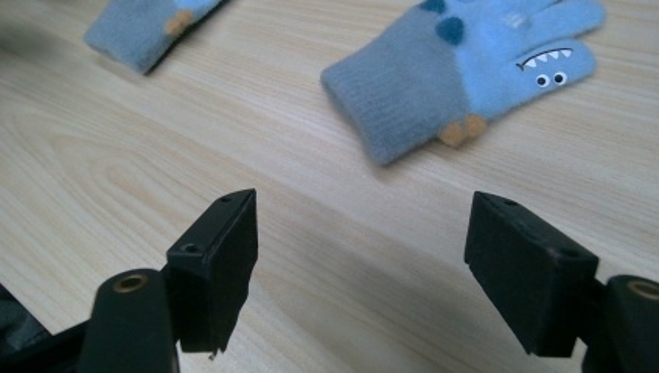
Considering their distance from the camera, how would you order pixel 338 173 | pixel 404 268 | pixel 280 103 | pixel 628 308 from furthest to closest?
pixel 280 103
pixel 338 173
pixel 404 268
pixel 628 308

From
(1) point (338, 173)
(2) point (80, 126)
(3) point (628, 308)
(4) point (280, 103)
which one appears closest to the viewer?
(3) point (628, 308)

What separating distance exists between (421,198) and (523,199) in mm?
38

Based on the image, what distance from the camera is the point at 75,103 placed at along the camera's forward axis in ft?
0.678

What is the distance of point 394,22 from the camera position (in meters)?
0.166

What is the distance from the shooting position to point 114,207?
0.168 meters

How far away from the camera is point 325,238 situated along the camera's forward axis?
0.139 meters

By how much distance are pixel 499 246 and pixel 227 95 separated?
6.03 inches

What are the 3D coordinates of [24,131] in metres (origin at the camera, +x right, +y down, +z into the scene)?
(-0.187, -0.034, 0.206)

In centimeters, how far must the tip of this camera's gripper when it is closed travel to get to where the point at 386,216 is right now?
2.9

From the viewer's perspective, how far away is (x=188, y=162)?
6.68 inches

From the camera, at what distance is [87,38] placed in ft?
0.678

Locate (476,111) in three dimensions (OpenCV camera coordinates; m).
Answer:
(0.060, -0.031, 0.137)

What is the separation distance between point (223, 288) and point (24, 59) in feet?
0.909

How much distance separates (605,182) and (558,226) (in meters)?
0.025

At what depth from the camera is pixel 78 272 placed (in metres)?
0.157

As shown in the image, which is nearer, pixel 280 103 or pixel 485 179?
pixel 485 179

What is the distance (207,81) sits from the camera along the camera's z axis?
0.624 ft

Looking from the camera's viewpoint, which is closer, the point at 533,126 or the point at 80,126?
the point at 533,126

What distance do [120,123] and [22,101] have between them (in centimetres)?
8.6

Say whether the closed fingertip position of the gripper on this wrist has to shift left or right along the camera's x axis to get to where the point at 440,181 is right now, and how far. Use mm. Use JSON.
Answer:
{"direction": "right", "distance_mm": 37}

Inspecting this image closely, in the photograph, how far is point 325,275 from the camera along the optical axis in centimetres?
13.3

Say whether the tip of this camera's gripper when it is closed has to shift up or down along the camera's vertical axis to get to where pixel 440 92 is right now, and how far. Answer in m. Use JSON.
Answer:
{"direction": "up", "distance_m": 0.045}

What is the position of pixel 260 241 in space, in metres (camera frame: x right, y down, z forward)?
(-0.029, 0.024, 0.145)

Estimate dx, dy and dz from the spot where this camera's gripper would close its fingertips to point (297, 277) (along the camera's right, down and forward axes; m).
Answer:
(-0.021, 0.030, 0.022)

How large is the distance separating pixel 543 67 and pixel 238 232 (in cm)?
14.2

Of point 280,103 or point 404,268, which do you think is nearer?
point 404,268
